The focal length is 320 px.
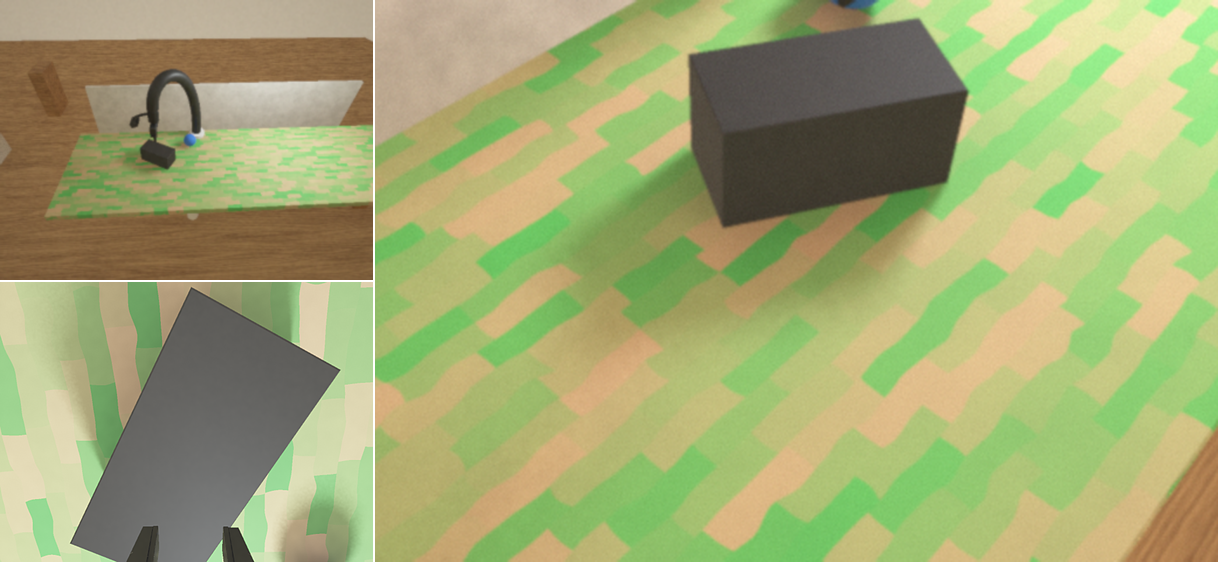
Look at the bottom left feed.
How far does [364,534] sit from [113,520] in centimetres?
22.6

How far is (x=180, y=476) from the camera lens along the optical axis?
0.170 metres

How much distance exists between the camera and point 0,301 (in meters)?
0.215

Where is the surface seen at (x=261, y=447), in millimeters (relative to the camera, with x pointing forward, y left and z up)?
(163, -39, -13)

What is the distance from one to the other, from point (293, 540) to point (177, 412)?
0.645ft

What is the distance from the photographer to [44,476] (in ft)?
0.868

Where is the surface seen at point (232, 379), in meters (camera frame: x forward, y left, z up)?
(0.150, -0.022, 0.020)

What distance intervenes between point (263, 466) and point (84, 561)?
217 mm

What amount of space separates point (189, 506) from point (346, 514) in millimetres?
170

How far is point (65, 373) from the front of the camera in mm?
232

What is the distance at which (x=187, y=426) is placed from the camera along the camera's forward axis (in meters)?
0.159

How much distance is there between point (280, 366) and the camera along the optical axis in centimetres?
14.7

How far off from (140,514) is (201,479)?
4.1 centimetres

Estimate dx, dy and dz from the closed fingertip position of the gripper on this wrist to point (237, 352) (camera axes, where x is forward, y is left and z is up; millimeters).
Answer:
(33, -22, 73)

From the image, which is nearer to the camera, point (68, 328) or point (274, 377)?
point (274, 377)

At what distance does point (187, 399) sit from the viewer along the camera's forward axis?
0.154 metres

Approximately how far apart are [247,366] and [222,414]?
2.6 cm

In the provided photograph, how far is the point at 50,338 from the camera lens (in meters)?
0.223

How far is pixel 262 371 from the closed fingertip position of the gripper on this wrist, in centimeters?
8.1

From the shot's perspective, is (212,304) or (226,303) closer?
(212,304)

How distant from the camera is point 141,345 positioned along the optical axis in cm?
22.4

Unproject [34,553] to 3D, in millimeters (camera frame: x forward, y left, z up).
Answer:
(296, 142, -123)

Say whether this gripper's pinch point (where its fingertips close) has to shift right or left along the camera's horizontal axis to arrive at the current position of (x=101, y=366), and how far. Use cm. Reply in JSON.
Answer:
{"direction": "left", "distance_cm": 6.3}
